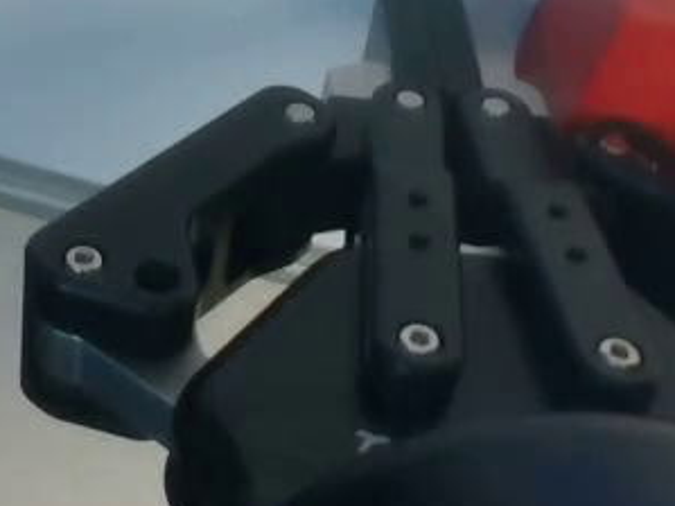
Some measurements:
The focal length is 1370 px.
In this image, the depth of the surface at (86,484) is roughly 42.8 centimetres.
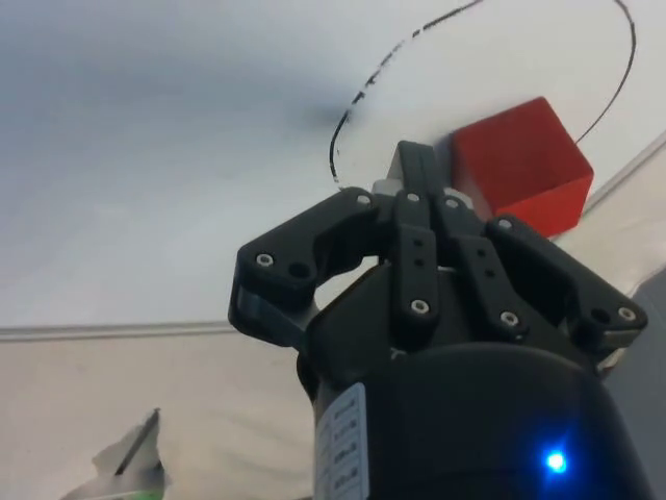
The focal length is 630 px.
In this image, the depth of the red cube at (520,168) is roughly 29.0 centimetres.
